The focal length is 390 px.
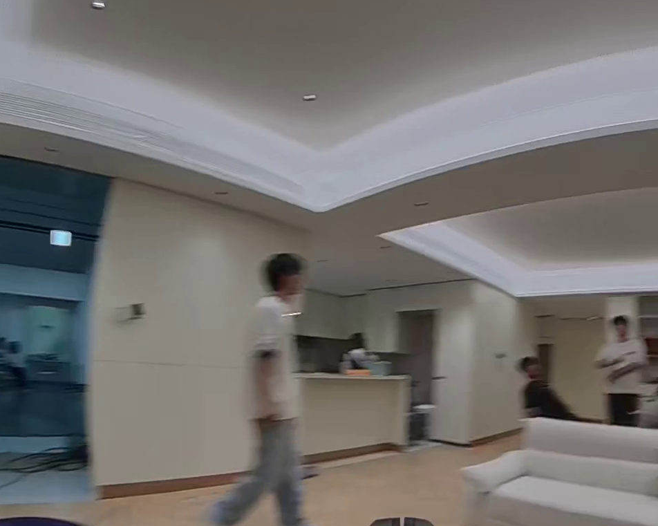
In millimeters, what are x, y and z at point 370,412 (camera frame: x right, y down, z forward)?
(454, 1729, 4324)

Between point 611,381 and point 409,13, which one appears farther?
point 611,381

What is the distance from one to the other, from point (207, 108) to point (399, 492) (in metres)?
3.363

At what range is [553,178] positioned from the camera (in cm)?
225.8

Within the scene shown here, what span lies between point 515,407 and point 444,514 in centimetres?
403.9

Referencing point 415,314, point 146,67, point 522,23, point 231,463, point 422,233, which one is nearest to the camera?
point 522,23

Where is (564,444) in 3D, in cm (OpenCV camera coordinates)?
(163.4, 122.3, 218.5)

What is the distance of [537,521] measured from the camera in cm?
167.6

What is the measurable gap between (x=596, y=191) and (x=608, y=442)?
1.738m

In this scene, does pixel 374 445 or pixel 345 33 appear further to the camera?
pixel 374 445

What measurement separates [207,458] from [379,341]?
4.001 m

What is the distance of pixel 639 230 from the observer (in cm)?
333.2

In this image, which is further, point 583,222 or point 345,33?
point 583,222

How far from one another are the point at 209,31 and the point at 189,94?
0.625 m

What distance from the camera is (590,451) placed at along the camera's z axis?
2.013 metres

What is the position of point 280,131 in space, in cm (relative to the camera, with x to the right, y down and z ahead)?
(-38.1, -98.4, 287.9)

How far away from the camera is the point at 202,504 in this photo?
7.937 feet

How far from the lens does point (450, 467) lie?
3.702 meters

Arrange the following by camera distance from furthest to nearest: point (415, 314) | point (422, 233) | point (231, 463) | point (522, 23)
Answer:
point (415, 314) → point (422, 233) → point (231, 463) → point (522, 23)

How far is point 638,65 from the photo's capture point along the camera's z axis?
1.484m

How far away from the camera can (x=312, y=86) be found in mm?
2338

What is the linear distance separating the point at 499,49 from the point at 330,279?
4678 millimetres

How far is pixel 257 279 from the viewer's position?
3.444m
